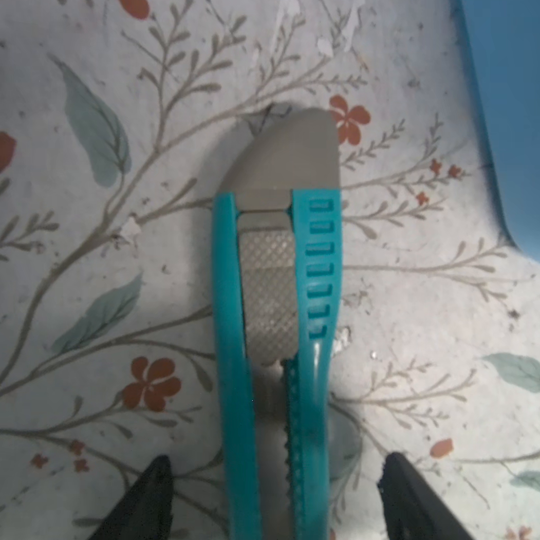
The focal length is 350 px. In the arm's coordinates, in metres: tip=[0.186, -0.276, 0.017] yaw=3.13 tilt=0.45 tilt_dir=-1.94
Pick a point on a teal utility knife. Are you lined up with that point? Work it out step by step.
Teal utility knife: pixel (278, 200)
Spot straight below the gripper: (272, 468)
Gap right in the image ≈ 0.000 m
Gap up in the image ≈ 0.068 m
Image right, in the arm's axes = (cos(yaw), sin(yaw)) = (cos(3.13), sin(3.13)) = (-1.000, 0.012)
Image up, in the arm's axes = (-sin(yaw), cos(yaw)) = (-0.012, -1.000)
Move = gap right * image right + gap up * image up = 0.000 * (-1.000, 0.012) + 0.068 * (-0.012, -1.000) = (-0.001, -0.068) m
New position = tip + move = (0.186, -0.276) + (-0.001, -0.068) = (0.185, -0.344) m
Length of the move = sqrt((-0.001)^2 + (-0.068)^2) = 0.068 m
Lined up (within 0.02 m)? 0.068 >= 0.02, so no
